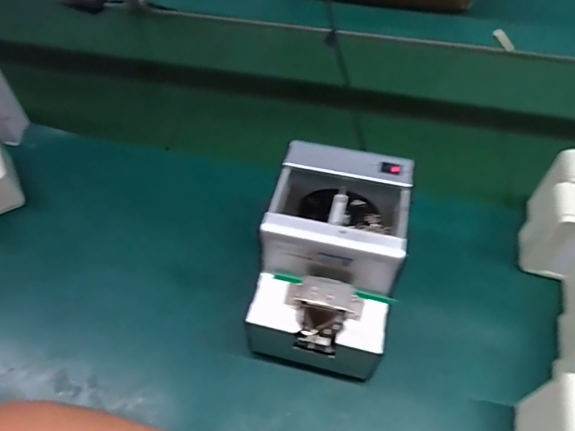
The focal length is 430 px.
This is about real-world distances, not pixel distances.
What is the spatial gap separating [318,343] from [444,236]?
0.24 meters

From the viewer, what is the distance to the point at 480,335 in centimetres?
47.5

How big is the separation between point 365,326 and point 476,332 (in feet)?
0.54

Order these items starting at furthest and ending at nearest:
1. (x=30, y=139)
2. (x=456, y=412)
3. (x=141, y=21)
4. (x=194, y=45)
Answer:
(x=194, y=45)
(x=141, y=21)
(x=30, y=139)
(x=456, y=412)

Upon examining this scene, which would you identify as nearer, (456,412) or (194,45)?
(456,412)

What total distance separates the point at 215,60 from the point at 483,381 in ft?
3.03

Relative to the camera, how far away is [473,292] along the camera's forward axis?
50.1 cm

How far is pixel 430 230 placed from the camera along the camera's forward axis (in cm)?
54.0

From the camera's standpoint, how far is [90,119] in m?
0.81

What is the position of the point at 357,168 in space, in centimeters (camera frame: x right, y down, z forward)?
(6.8, -4.6, 42.0)

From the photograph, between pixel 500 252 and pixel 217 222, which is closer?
pixel 500 252

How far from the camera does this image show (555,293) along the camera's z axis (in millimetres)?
496

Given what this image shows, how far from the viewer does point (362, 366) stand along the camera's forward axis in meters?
0.41

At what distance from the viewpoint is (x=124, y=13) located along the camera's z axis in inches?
35.30

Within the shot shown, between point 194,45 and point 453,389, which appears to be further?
point 194,45

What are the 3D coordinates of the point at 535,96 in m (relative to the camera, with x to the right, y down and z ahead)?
(0.504, -0.242, 0.883)

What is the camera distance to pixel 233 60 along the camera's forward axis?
3.559 ft

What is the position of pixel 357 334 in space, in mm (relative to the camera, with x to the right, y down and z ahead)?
(63, 107, 388)

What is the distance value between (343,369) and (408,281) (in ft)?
0.46

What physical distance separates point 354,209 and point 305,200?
0.172 feet

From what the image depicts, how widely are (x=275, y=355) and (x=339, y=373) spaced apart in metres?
0.07

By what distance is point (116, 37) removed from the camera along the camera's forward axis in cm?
90.9

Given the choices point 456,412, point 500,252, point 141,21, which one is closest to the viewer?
point 456,412
